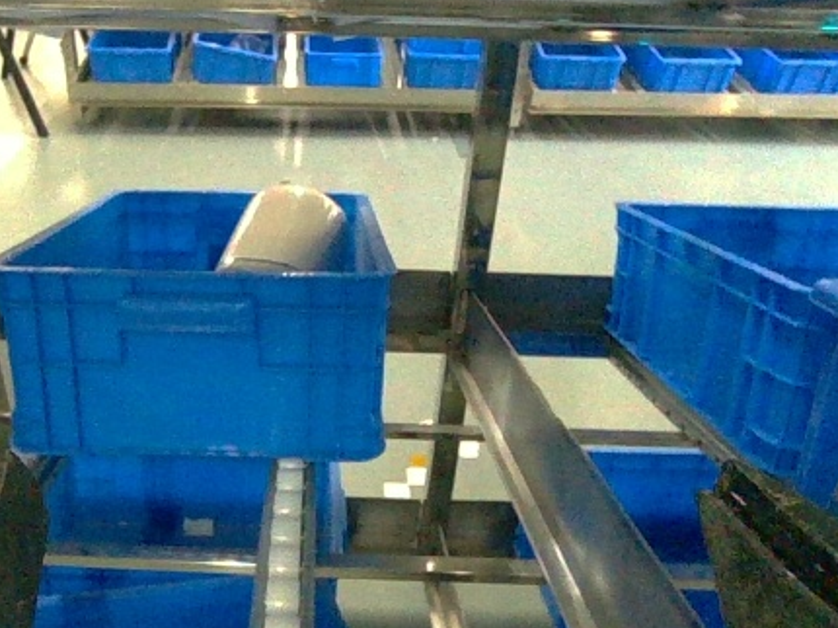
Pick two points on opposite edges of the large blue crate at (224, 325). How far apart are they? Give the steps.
Actual size ~ 29.9 cm
Opposite edges: (5, 321), (385, 328)
Size in the image = sqrt((385 - 5)**2 + (328 - 321)**2) = 380 px
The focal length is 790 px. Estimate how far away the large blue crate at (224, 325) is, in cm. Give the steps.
Distance = focal length * actual size / size in the image = 790 * 29.9 / 380 = 62.2 cm
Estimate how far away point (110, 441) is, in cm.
65.6
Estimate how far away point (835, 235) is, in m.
0.981
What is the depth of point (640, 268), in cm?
91.2
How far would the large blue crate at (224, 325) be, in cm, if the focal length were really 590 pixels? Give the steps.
Distance = focal length * actual size / size in the image = 590 * 29.9 / 380 = 46.4 cm
